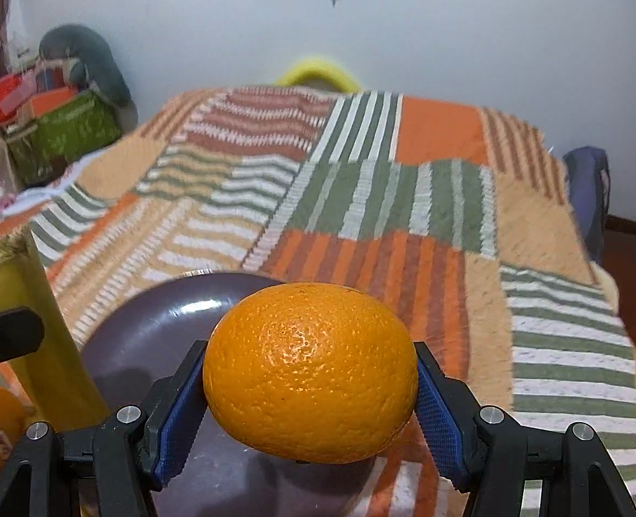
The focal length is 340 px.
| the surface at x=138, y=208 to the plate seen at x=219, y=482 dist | 11.9 inches |
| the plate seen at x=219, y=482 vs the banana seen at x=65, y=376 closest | The banana |
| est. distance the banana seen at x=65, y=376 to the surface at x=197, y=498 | 3.7 inches |
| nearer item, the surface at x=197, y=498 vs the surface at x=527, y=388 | The surface at x=197, y=498 |
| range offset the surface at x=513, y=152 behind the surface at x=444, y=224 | 3.0 inches |
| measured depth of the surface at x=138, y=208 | 13.4 inches |
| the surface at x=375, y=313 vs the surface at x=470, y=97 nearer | The surface at x=375, y=313 |
